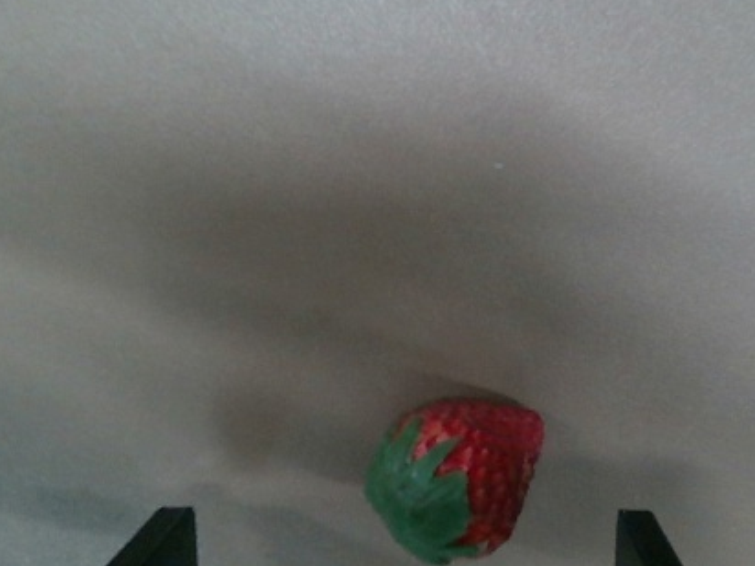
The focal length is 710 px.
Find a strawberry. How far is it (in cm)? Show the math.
Pixel: (449, 477)
Opposite edges: (422, 558), (475, 398)
Apparent size = √((475 - 422)² + (558 - 398)²) = 169 px
Physical size ≈ 3.2 cm
Distance from the camera = focal length · physical size / apparent size = 710 · 3.2 / 169 = 13.4 cm
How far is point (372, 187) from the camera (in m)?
0.14
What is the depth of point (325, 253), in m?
0.14
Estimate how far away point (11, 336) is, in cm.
13.8
